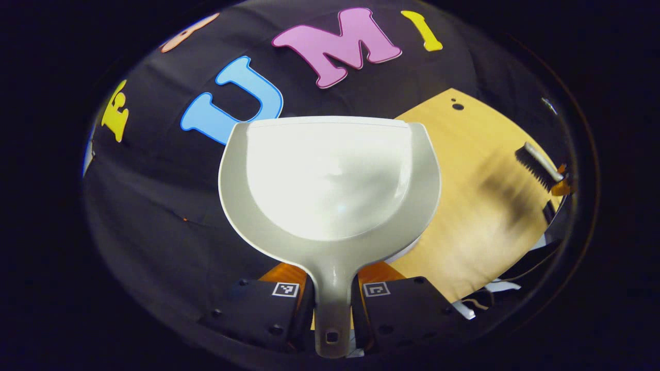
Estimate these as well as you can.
depth reading for the spot at pixel (362, 292): 7.3 centimetres
the spot at pixel (418, 148) camera range: 15.6 centimetres
camera-to-pale grey dustpan located at (330, 180) distance: 16.6 centimetres
front-most of the spot at pixel (356, 247), the spot at pixel (394, 172): The spot at pixel (356, 247)
the spot at pixel (308, 204) depth from viewpoint: 16.3 centimetres
the spot at pixel (382, 152) depth estimate: 16.7 centimetres
distance from camera to the spot at pixel (415, 194): 15.1 centimetres
